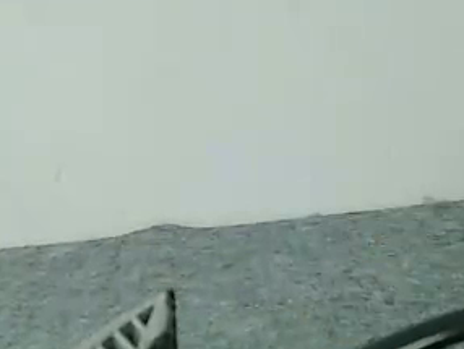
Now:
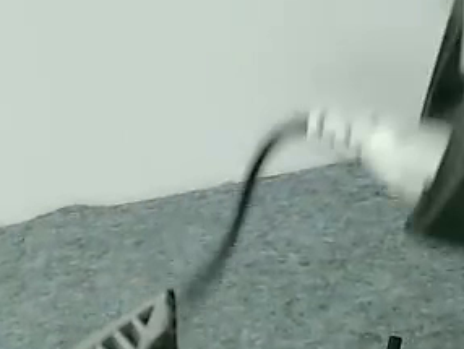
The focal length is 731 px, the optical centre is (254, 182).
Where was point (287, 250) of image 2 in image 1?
[372, 288]
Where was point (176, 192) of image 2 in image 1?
[264, 220]
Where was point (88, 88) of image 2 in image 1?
[191, 115]
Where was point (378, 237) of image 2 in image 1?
[463, 283]
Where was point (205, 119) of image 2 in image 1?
[298, 152]
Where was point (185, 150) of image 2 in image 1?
[277, 180]
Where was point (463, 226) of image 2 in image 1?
moved
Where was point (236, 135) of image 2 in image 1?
[327, 170]
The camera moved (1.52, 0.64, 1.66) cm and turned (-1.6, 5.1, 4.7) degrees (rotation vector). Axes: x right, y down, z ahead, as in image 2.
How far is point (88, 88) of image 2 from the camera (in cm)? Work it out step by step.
In image 1: (191, 115)
Lens distortion: small
Corrected for the turn = (191, 115) rotated by (1.6, -5.1, -4.7) degrees = (118, 102)
Parallax in x = 118 - 88 = 30 px
Pixels from centre = 118 - 254 = -136 px
Depth = (focal length * move right - pixels from centre * move ahead) / parallax = (731 * 1.52 - (-136) * 1.66) / 30 = (1111.12 - (-225.76)) / 30 = 1336.88 / 30 = 44.6 cm
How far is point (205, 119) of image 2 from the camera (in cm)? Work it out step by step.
In image 1: (298, 152)
Lens distortion: small
Corrected for the turn = (298, 152) rotated by (1.6, -5.1, -4.7) degrees = (230, 131)
Parallax in x = 230 - 205 = 25 px
Pixels from centre = 230 - 254 = -24 px
Depth = (focal length * move right - pixels from centre * move ahead) / parallax = (731 * 1.52 - (-24) * 1.66) / 25 = (1111.12 - (-39.84)) / 25 = 1150.96 / 25 = 46.0 cm
